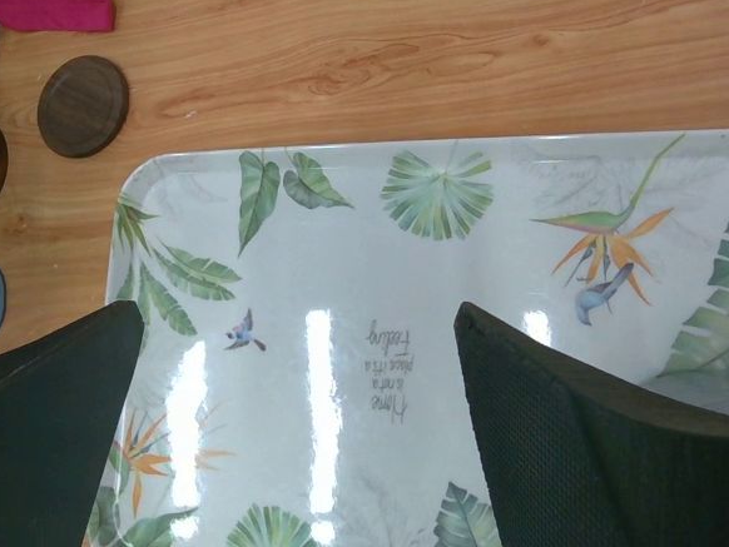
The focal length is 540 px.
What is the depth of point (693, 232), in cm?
30.7
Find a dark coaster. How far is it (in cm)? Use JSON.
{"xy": [84, 103], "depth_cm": 45.2}
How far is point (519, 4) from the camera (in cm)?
36.0
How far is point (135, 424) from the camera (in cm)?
39.7
